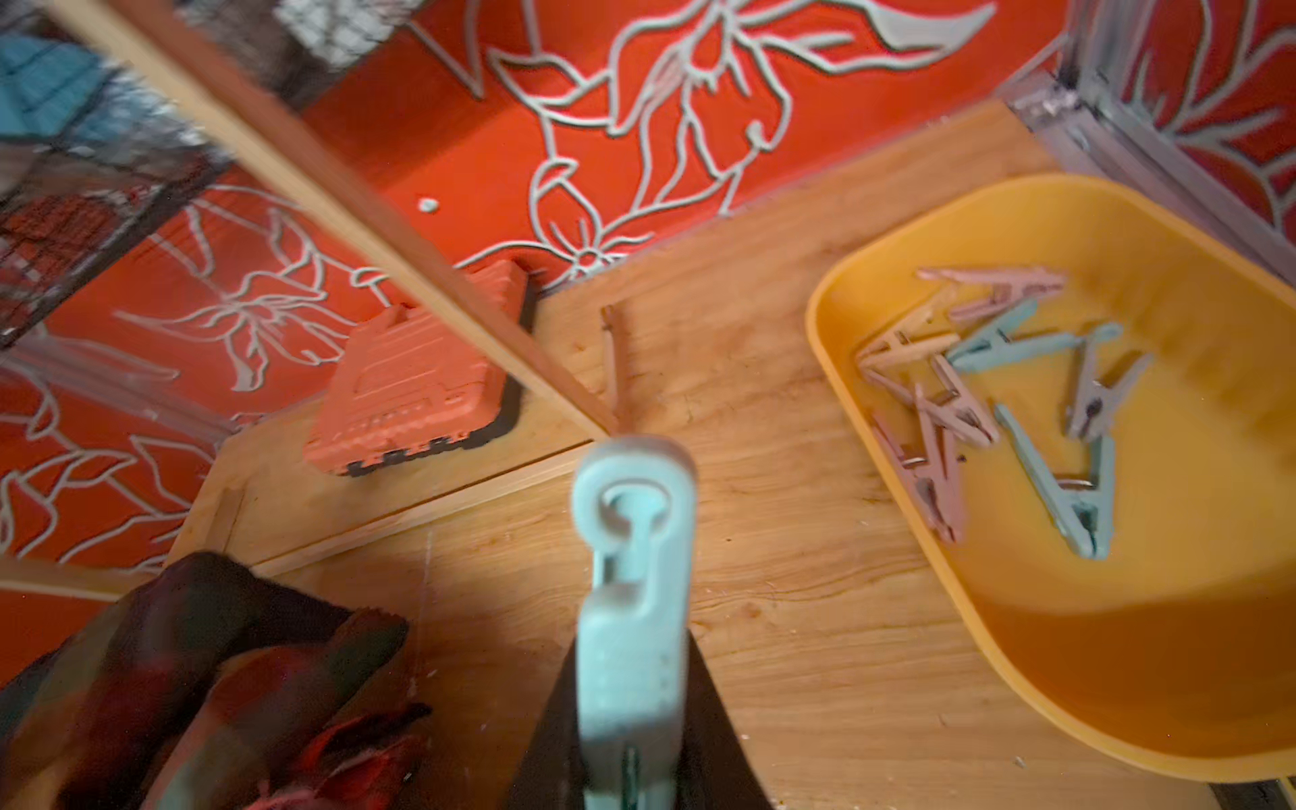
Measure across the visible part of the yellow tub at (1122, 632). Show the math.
Actual span ~ 25.0 cm
Edge pixels: (1050, 173), (1050, 721)
Apparent span = 721 - 173 = 548 px
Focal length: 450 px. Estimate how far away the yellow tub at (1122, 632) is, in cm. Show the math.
Distance = focal length * actual span / apparent span = 450 * 25.0 / 548 = 20.5 cm
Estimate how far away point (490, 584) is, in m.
0.375
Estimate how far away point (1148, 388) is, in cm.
23.0
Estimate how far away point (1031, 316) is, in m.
0.272
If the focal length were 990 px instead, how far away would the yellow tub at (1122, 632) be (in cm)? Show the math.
Distance = focal length * actual span / apparent span = 990 * 25.0 / 548 = 45.2 cm
